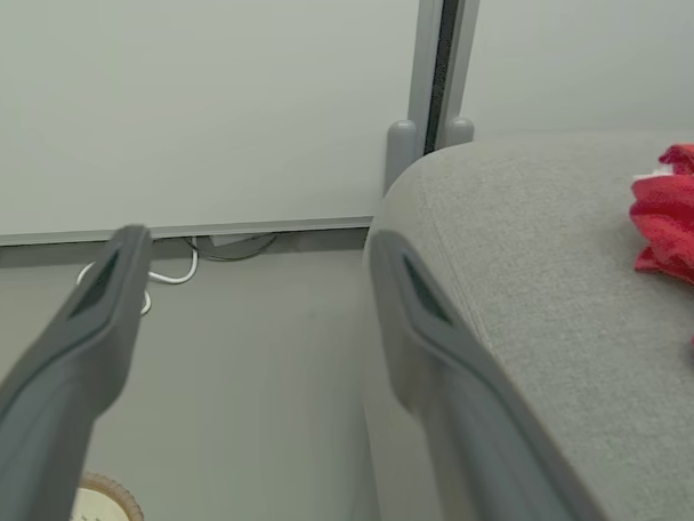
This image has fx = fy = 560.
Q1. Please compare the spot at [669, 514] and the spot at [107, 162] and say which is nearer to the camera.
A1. the spot at [669, 514]

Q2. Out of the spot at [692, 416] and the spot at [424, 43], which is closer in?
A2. the spot at [692, 416]

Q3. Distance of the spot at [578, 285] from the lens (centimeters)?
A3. 34.1cm

